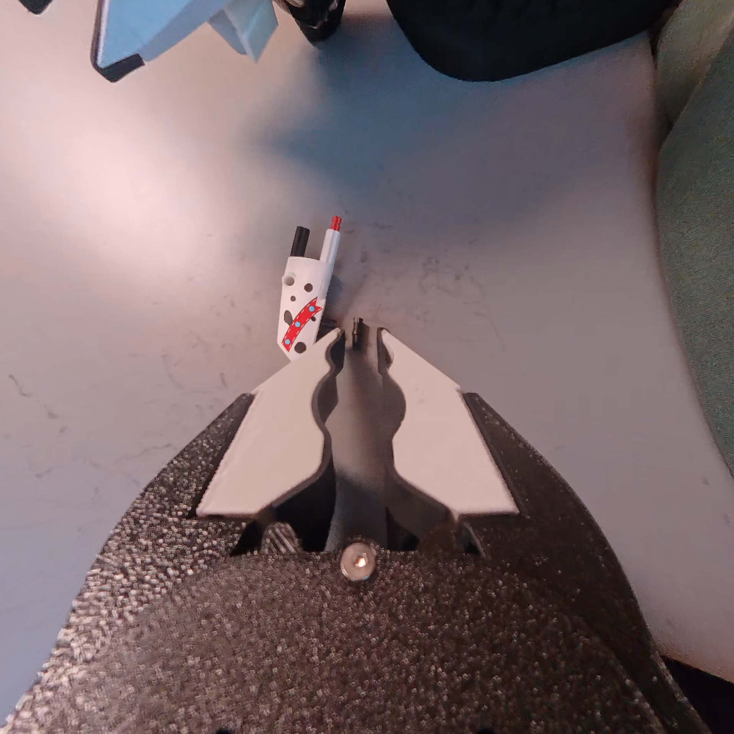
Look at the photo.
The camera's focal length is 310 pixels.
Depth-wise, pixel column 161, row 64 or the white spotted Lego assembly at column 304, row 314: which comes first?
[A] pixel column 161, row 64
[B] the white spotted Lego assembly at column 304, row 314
[B] the white spotted Lego assembly at column 304, row 314
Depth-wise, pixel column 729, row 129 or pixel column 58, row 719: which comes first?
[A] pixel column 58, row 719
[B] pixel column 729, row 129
[A] pixel column 58, row 719
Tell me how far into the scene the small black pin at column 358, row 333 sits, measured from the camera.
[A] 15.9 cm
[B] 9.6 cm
[A] 15.9 cm
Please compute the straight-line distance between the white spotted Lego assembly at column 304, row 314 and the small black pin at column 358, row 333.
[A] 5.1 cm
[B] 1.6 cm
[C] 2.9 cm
[C] 2.9 cm
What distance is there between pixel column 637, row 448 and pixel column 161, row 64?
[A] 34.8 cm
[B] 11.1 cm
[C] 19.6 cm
[A] 34.8 cm
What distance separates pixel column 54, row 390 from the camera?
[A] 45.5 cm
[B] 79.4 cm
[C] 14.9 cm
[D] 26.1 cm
[C] 14.9 cm
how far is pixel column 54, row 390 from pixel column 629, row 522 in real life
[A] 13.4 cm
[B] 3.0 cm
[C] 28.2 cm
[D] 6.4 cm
[C] 28.2 cm
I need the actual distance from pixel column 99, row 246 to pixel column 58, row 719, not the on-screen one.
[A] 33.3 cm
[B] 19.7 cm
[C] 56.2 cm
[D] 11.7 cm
[B] 19.7 cm
